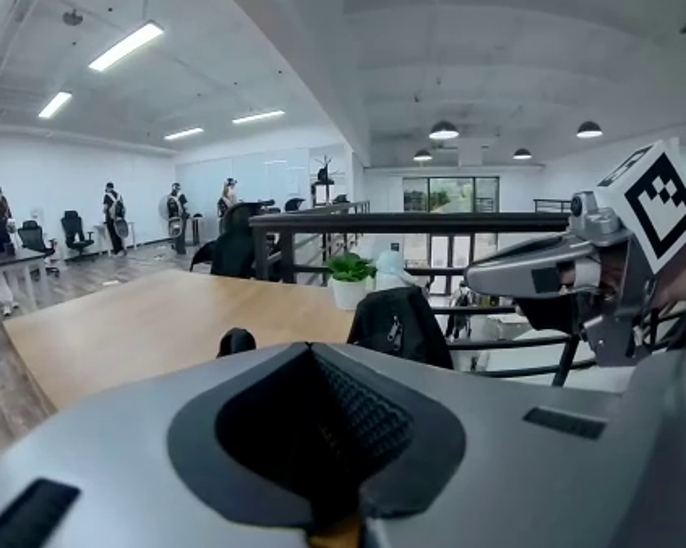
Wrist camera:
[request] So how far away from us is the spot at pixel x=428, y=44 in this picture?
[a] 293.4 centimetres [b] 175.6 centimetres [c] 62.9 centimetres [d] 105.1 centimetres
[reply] a
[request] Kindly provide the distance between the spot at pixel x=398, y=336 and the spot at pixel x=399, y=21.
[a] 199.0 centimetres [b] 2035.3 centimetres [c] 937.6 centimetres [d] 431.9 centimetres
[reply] d
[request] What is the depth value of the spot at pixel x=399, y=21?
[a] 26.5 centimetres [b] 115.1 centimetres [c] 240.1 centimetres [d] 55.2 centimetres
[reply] c
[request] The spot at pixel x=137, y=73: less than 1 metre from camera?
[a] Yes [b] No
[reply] b
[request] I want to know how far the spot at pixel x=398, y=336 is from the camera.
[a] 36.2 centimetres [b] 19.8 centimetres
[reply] a
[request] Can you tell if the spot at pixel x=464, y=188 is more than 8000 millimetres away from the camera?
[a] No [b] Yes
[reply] a
